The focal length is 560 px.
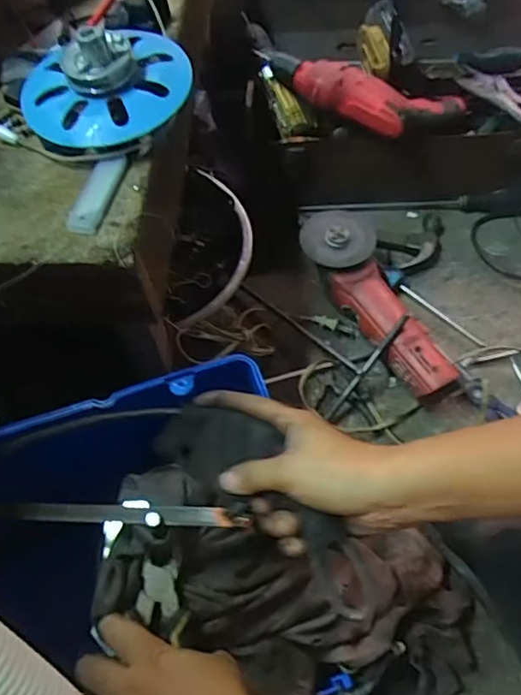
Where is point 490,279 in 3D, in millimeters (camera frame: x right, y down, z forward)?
(327, -97, 804)

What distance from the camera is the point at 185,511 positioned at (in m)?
0.408

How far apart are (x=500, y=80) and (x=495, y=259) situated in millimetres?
261

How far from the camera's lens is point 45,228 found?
45.1 centimetres

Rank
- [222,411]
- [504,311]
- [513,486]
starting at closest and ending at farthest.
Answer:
1. [513,486]
2. [222,411]
3. [504,311]

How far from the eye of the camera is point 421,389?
661mm

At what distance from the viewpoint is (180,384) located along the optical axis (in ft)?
1.597

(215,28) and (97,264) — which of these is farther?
(215,28)

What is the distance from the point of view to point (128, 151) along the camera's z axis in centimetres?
48.0

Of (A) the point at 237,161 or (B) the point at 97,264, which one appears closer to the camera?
(B) the point at 97,264

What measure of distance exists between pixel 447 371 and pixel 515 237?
30.3cm

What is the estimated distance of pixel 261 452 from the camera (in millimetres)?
390

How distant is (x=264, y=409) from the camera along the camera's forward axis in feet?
1.312

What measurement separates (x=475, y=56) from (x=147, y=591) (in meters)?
0.870

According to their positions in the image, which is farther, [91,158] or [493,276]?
[493,276]

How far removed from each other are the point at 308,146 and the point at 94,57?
1.261ft

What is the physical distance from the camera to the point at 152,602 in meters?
0.419

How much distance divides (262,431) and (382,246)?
0.514 meters

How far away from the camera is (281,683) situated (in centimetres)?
45.3

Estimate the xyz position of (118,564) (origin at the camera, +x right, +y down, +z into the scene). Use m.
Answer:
(-0.106, 0.162, 0.424)

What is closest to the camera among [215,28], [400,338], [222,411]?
[222,411]

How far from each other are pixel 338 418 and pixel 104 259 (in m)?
0.376

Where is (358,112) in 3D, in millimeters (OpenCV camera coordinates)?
(131, -313, 751)
